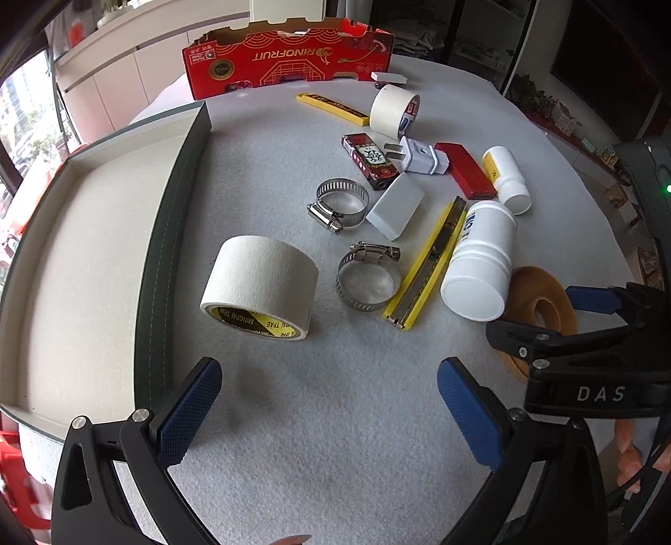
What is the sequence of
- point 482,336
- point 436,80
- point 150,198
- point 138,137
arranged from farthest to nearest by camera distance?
1. point 436,80
2. point 138,137
3. point 150,198
4. point 482,336

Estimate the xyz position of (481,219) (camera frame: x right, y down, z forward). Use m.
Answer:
(0.081, -0.036, 0.117)

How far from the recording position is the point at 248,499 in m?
0.090

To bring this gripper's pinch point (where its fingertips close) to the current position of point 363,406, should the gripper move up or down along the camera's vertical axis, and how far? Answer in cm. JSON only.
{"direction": "down", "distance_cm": 2.4}

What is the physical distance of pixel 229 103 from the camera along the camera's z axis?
0.801 ft

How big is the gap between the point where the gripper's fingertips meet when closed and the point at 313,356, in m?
0.009

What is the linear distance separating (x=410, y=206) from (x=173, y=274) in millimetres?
158

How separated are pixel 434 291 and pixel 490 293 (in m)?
0.043

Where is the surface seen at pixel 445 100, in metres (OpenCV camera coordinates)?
(0.178, -0.286, 0.290)

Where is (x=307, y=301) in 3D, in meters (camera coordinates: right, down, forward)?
(-0.009, 0.006, 0.103)

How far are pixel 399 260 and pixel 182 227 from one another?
0.147 meters

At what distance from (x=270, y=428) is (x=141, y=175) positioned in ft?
0.778

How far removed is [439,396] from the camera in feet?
0.389

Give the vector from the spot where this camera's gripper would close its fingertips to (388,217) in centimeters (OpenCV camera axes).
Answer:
(3.7, -7.8, 2.3)

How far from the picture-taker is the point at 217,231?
15.5 cm

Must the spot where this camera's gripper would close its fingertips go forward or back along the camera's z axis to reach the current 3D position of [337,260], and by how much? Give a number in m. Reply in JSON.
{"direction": "forward", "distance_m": 0.020}

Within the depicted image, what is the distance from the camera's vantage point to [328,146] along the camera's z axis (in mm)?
201

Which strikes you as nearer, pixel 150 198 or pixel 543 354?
pixel 543 354

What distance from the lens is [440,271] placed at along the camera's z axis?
0.144 metres

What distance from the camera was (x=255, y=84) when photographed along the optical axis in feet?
0.870

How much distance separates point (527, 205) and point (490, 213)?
0.329ft

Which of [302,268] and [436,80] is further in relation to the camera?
[436,80]

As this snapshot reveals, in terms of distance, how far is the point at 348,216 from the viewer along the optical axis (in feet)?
0.505

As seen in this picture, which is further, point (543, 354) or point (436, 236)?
point (436, 236)

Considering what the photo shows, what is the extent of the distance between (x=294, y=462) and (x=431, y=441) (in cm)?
7.0

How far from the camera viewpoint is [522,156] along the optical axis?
24.4 centimetres

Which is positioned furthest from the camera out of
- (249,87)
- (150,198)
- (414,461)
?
(249,87)
